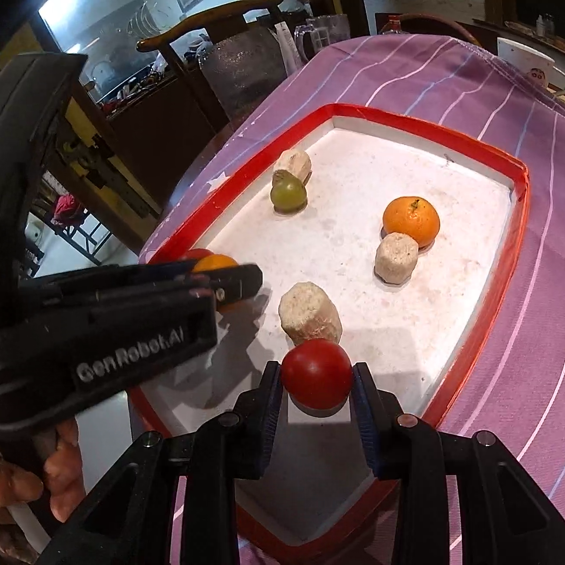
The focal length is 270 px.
Which is nearest the camera out of the red tomato @ (317, 369) and the orange @ (410, 216)? the red tomato
In the real world, how wide is the red tomato @ (317, 369) (centimeters)? A rough figure will do. 3 cm
Between the orange @ (410, 216) and the striped purple cloth @ (531, 357), how far is it (centimeters)? A rough figure will do. 11 cm
